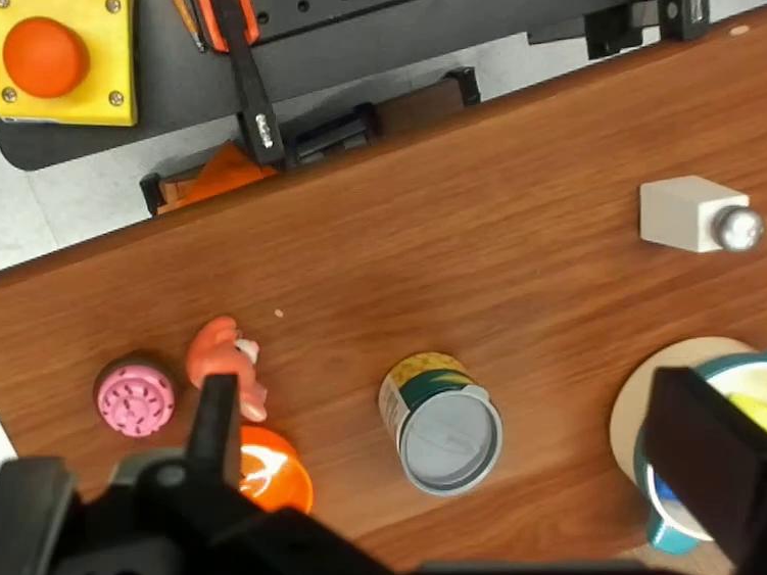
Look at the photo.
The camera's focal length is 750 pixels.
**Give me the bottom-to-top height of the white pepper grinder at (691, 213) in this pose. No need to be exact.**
Around 79 millimetres

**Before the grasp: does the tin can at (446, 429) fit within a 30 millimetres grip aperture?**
No

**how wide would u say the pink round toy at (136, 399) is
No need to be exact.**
Around 43 millimetres

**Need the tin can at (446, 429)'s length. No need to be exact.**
Around 91 millimetres

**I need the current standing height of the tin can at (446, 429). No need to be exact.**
Around 67 millimetres

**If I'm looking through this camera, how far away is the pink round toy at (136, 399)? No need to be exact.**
Around 432 millimetres

